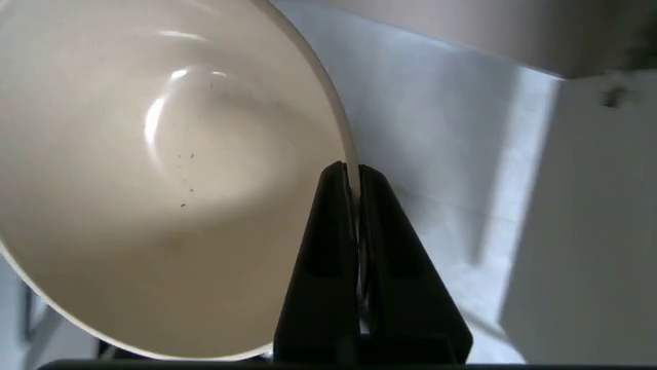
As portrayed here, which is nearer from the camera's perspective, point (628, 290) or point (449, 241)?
point (628, 290)

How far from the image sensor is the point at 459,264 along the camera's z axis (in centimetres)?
69.0

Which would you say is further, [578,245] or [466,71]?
[466,71]

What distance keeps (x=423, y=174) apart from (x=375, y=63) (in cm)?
22.2

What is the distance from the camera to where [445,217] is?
0.660 m

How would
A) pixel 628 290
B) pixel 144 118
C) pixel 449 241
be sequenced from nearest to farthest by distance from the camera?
pixel 144 118
pixel 628 290
pixel 449 241

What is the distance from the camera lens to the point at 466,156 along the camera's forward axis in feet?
2.052

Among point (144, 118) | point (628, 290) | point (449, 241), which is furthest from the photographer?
point (449, 241)

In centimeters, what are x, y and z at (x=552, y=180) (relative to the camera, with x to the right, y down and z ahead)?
(31.4, -0.3, 46.6)

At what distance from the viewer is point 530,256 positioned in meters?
0.505

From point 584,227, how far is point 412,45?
373 mm

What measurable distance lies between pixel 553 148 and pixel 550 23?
0.555 feet

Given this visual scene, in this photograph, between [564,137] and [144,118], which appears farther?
[564,137]

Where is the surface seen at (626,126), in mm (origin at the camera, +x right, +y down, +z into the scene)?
(315, -59, 351)

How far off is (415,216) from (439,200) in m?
0.056

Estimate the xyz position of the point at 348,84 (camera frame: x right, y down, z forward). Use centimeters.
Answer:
(3.5, -17.4, 59.5)

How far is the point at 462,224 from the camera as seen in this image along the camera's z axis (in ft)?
2.178

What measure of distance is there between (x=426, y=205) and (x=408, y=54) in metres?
0.280

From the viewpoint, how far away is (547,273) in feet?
1.483

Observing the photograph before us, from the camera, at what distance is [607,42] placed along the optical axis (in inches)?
16.90

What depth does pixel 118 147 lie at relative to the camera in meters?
0.180

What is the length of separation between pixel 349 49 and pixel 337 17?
0.179 feet

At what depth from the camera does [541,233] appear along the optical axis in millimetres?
480
